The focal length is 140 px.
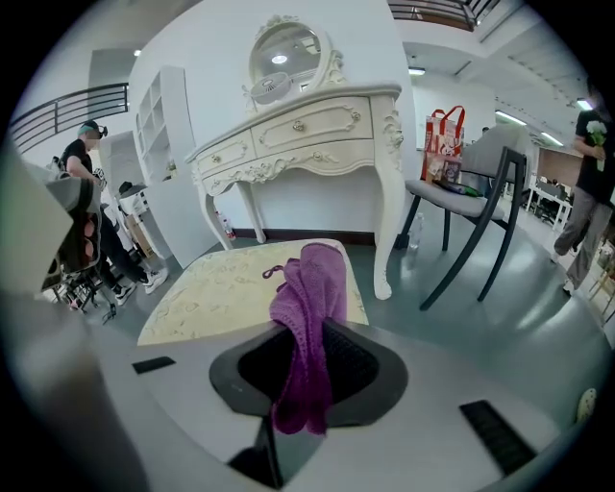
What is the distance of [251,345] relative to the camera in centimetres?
6.5

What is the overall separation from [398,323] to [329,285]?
1.884 feet

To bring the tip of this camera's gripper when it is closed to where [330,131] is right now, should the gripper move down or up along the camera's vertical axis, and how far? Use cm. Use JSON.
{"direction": "up", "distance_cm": 37.3}

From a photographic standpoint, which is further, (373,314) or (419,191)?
(373,314)

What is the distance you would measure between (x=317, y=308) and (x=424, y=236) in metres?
1.18

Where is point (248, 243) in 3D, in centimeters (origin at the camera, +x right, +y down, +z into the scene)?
(-55.7, -3.4, 127.6)

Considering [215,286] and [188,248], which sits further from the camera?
[188,248]

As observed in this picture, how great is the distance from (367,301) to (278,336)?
63.2cm

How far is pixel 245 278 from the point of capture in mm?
201

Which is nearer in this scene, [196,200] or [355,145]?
[355,145]

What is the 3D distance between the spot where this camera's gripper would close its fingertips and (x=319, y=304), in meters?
0.02

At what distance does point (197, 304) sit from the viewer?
0.548ft

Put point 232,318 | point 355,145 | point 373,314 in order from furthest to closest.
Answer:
point 373,314
point 355,145
point 232,318

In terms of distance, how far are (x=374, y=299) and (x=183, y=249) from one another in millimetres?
1526

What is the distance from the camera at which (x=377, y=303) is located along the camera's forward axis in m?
0.59

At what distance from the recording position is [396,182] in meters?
0.35

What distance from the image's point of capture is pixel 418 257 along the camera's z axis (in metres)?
0.77

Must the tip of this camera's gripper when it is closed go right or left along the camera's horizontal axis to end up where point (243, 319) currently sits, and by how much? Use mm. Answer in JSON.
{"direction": "left", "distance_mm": 66}

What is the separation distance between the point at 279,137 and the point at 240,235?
46.72 inches

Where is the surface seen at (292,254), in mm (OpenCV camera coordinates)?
(-27, 11, 238)

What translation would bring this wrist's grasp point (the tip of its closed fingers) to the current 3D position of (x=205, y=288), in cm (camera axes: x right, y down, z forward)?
(-15.3, 1.1, 8.6)

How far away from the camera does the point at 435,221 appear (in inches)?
39.79

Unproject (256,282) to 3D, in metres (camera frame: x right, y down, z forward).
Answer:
(-0.073, 0.049, 0.191)

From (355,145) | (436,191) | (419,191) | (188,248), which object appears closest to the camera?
(355,145)

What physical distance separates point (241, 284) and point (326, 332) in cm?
14.2

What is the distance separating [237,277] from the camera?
205 mm

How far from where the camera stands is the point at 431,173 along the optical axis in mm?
462
